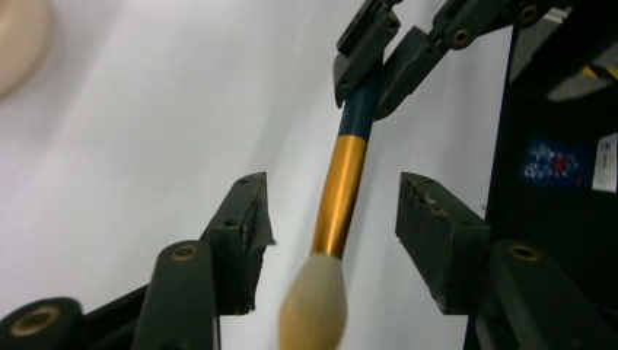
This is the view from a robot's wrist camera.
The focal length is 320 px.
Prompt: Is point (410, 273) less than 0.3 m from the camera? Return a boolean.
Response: True

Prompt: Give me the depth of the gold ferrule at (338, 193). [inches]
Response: Approx. 4.1 in.

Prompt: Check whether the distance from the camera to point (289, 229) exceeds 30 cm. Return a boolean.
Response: False

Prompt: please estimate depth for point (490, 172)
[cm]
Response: Approx. 20.6 cm.

